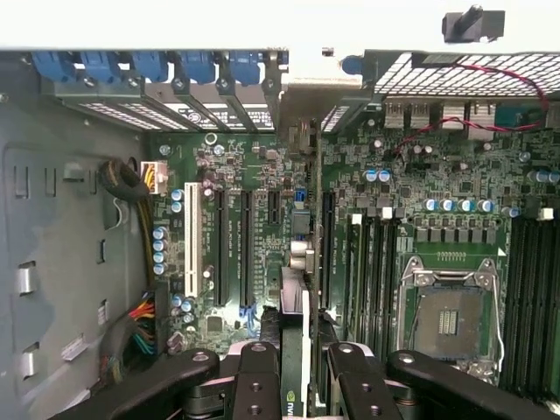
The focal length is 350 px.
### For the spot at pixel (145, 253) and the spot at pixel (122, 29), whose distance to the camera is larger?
spot at pixel (145, 253)

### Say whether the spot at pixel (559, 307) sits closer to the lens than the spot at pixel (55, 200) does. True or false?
false

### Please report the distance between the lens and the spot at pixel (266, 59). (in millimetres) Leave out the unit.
150

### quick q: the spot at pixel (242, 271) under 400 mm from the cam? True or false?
true

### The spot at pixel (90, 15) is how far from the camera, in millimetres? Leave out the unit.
110

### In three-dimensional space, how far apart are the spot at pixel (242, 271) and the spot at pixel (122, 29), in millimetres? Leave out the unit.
191

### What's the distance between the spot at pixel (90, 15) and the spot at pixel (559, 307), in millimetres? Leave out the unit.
344

